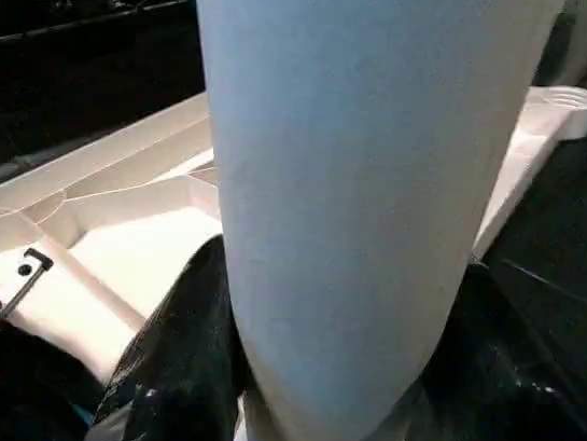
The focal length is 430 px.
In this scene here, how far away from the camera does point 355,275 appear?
57 millimetres

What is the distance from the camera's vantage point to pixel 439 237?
0.185 ft

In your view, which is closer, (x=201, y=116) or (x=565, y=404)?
(x=565, y=404)

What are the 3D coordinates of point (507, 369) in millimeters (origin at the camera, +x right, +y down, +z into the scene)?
(30, 21, 61)

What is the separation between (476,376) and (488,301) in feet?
0.04

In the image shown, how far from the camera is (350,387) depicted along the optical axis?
0.228ft

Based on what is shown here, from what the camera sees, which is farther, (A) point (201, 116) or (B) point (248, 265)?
(A) point (201, 116)

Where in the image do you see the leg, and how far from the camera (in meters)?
[365,173], 0.048 meters

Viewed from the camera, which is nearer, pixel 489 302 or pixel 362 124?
pixel 362 124

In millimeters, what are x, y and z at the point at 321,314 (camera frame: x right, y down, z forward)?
(4, 13, 61)

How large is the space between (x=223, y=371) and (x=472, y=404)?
4.0cm

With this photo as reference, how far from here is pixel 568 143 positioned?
1.226ft

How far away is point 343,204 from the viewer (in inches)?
2.01

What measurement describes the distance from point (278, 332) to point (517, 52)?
0.159 ft

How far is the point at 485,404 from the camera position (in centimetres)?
6.5

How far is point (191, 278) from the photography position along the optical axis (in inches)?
2.89

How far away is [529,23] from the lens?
43mm

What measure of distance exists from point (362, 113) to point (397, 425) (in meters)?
0.06
